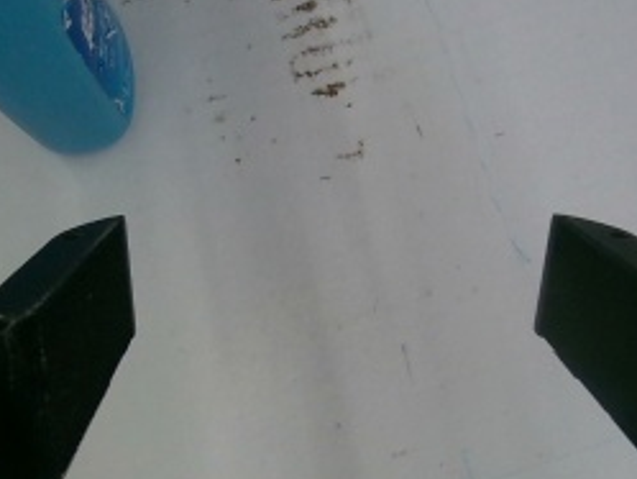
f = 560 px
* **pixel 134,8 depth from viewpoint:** 10.3 inches
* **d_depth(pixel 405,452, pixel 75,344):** 6.6 inches
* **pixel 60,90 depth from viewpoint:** 7.2 inches
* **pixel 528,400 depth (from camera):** 10.0 inches
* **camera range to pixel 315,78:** 10.5 inches
